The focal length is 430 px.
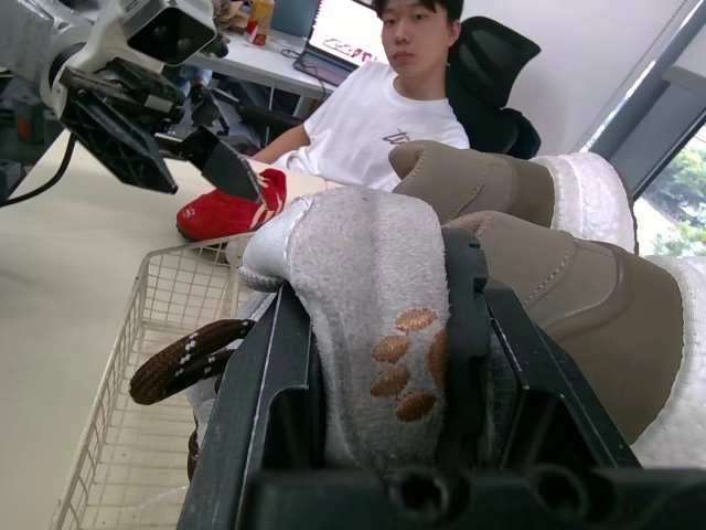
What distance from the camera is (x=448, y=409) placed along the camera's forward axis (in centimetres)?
6.5

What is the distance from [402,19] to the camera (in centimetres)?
80.3

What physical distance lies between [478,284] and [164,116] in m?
0.229

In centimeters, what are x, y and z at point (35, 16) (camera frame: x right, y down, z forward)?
(-18.1, -14.2, 24.3)

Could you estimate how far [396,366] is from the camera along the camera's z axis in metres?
0.062

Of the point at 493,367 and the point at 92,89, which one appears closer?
the point at 493,367

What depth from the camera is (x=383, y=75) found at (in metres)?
0.888

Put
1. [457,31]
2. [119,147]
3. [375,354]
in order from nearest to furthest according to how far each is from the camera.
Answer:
1. [375,354]
2. [119,147]
3. [457,31]

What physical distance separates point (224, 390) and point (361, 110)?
893mm

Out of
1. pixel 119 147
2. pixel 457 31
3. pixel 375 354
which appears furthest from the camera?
pixel 457 31

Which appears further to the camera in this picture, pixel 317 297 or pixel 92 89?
pixel 92 89

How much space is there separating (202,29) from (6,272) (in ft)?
0.879

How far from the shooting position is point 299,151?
89.8 centimetres

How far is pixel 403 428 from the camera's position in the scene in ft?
0.210

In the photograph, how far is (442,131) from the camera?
2.813 feet

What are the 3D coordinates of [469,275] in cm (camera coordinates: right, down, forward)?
(2.1, 0.2, 7.5)

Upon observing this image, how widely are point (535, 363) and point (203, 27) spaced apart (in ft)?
0.813

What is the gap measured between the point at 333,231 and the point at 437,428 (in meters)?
0.035

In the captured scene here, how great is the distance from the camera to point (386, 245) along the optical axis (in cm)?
7.0

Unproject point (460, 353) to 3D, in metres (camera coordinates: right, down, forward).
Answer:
(0.017, 0.014, 0.065)

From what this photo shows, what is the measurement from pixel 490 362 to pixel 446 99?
901 mm

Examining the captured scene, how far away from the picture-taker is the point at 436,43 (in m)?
0.830

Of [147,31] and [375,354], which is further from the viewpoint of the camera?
[147,31]
